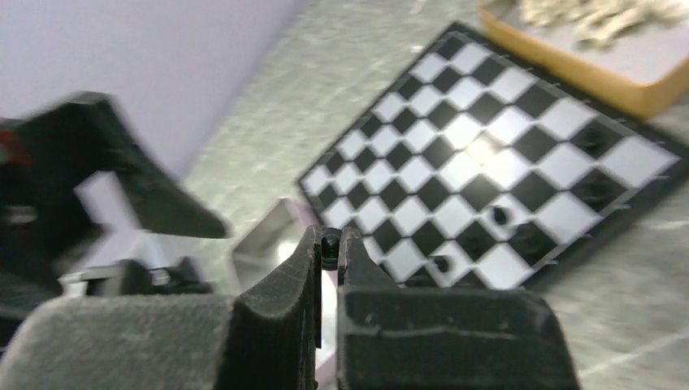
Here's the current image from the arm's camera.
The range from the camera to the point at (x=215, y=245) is 55 centimetres.
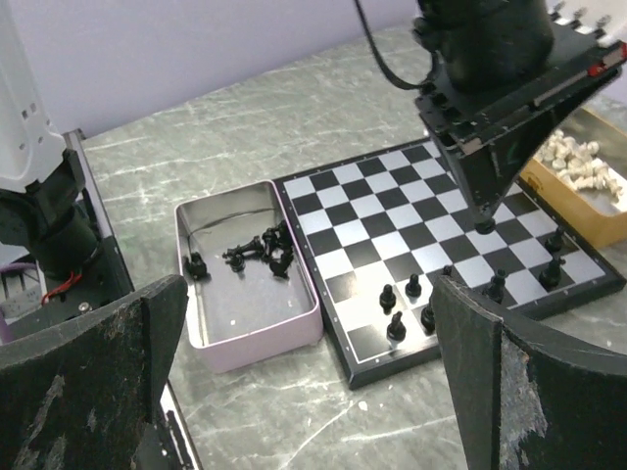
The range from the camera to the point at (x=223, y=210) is 50 centimetres.
